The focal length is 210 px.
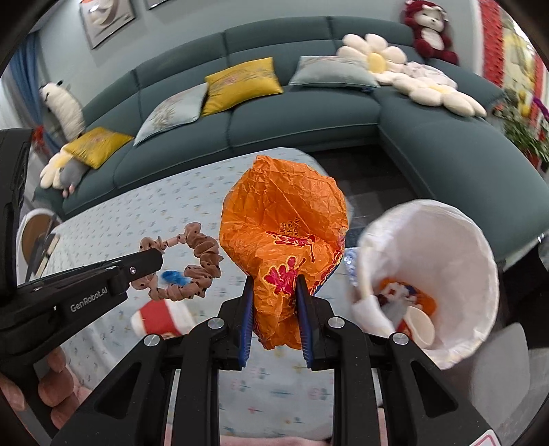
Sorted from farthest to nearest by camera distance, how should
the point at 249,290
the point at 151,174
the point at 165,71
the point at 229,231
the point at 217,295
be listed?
the point at 165,71 → the point at 151,174 → the point at 217,295 → the point at 229,231 → the point at 249,290

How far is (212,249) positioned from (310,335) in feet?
0.374

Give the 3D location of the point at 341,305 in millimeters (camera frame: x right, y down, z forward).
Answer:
(84, 95, 251)

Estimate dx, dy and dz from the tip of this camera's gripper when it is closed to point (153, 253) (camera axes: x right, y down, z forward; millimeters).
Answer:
(-96, -19, 17)

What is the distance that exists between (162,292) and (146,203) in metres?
0.454

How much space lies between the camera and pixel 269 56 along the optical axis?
3.308ft

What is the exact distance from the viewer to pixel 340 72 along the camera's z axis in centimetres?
76.8

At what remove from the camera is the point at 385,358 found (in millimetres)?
61

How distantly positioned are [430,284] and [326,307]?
0.413m

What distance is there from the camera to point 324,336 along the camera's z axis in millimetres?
73

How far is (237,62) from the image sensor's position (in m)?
1.031

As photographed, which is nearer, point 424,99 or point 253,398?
point 253,398

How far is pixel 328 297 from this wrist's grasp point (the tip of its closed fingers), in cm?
15.7

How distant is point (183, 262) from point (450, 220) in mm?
470

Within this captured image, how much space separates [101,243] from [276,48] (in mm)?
1410

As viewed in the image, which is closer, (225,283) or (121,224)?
(225,283)

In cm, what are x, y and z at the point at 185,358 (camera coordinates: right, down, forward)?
(-3.0, 4.2, 5.7)

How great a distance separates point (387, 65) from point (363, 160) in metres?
0.726

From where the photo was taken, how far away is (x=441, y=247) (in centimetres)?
31.3

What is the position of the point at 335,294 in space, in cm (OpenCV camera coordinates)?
(7.7, 8.3, 26.3)

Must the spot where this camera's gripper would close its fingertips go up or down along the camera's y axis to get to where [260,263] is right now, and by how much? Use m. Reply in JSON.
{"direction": "up", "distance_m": 0.020}

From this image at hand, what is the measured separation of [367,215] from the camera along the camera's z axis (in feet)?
2.890

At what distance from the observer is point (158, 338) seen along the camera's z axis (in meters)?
0.064

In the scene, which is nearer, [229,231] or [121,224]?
[229,231]

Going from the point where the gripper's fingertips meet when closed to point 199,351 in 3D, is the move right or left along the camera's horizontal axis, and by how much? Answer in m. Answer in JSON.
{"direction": "left", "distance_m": 0.027}

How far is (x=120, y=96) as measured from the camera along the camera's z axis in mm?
1070

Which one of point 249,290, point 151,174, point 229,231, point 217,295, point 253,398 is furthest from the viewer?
point 151,174
